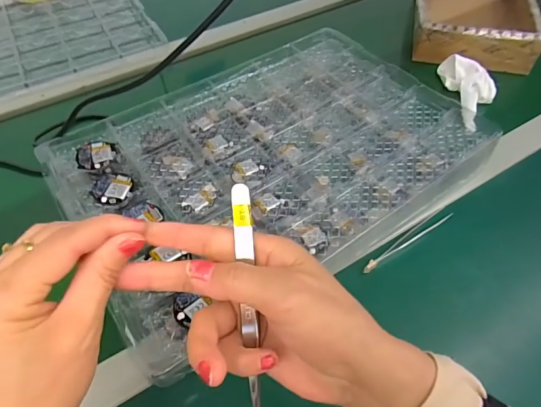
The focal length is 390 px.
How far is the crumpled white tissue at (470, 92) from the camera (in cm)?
54.4
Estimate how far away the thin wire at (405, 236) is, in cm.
41.4
